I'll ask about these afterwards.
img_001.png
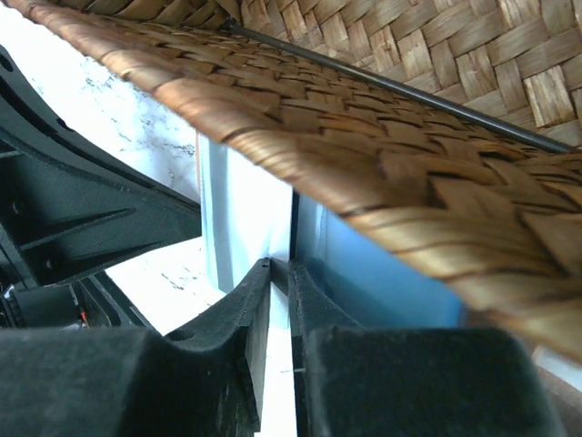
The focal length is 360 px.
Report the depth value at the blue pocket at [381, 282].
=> approximately 11.2 cm
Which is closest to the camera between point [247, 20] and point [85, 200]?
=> point [247, 20]
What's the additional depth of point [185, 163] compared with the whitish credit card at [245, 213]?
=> approximately 4.4 cm
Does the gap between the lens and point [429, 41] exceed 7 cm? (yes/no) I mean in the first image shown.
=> yes
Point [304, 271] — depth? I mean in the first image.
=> approximately 12.6 cm
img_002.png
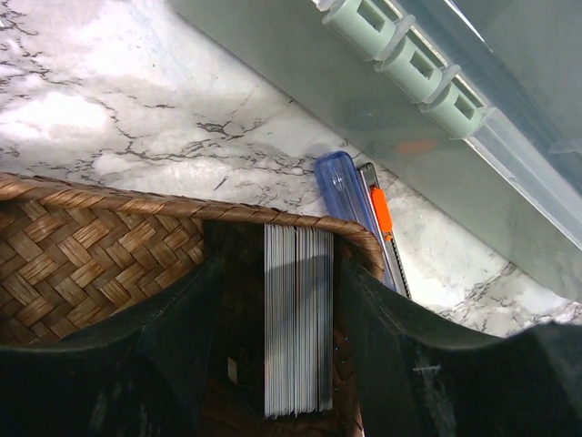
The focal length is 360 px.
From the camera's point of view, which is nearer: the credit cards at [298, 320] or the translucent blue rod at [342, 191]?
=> the credit cards
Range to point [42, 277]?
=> approximately 15.2 cm
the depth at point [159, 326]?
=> approximately 8.4 cm
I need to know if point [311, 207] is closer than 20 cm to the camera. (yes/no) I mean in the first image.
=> yes
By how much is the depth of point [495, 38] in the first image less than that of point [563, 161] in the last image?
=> 3.7 cm
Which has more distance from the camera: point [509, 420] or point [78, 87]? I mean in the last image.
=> point [78, 87]
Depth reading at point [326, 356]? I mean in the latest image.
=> approximately 15.2 cm
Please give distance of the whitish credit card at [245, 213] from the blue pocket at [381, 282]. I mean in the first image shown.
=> approximately 6.9 cm
